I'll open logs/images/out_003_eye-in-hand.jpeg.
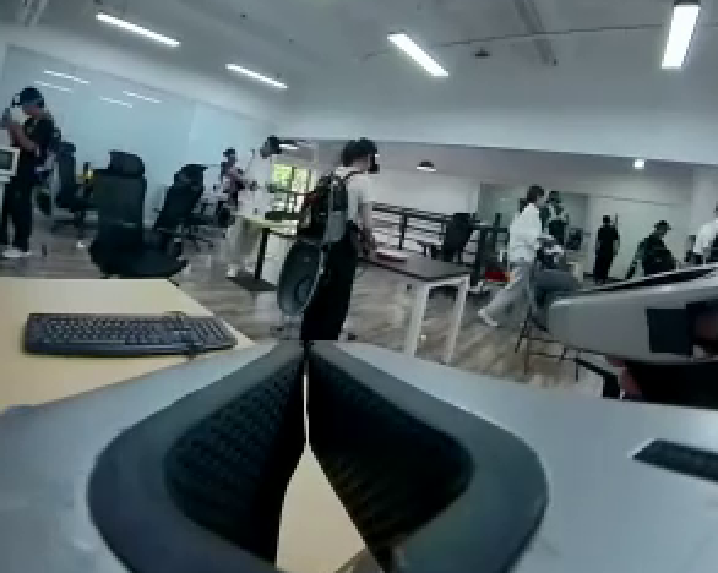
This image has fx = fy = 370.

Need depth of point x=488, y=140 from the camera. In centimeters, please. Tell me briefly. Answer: Somewhere near 484 cm.
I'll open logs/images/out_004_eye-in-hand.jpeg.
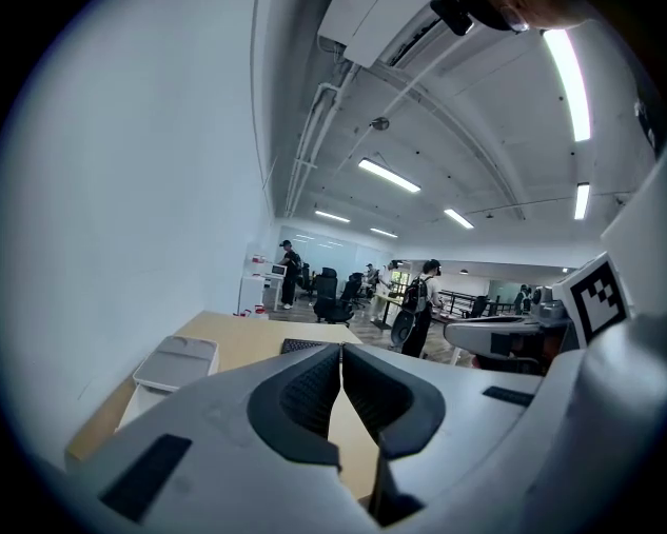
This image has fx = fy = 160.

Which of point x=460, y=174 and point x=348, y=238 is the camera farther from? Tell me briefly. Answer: Point x=348, y=238 lies farther out.
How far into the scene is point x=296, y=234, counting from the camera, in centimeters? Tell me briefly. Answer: Looks like 519 cm.
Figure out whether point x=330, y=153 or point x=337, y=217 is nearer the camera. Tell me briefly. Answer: Point x=330, y=153 is nearer.
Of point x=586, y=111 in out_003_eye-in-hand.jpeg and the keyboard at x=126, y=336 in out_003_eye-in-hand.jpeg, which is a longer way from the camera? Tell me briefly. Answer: It's point x=586, y=111 in out_003_eye-in-hand.jpeg.
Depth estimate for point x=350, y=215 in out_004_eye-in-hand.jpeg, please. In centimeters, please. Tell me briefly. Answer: Its depth is about 547 cm.
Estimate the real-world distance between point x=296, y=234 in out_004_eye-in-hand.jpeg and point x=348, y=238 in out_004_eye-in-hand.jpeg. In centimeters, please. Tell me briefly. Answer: Estimated: 179 cm.
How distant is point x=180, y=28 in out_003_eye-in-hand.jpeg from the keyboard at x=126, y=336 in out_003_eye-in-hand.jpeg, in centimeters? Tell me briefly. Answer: Around 549 cm.
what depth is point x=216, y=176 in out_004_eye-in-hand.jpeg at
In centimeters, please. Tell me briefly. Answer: It's about 70 cm away.
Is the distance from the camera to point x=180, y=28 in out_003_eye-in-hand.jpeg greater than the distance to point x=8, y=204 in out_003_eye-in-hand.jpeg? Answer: yes
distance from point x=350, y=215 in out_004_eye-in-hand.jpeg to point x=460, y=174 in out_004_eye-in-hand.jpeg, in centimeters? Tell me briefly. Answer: They're about 361 cm apart.
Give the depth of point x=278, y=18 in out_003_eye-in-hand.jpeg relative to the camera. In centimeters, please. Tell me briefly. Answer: Estimated at 433 cm.
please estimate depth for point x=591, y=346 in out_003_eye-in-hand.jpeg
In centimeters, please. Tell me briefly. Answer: I'd estimate 18 cm.
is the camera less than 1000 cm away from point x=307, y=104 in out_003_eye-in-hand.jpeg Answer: yes
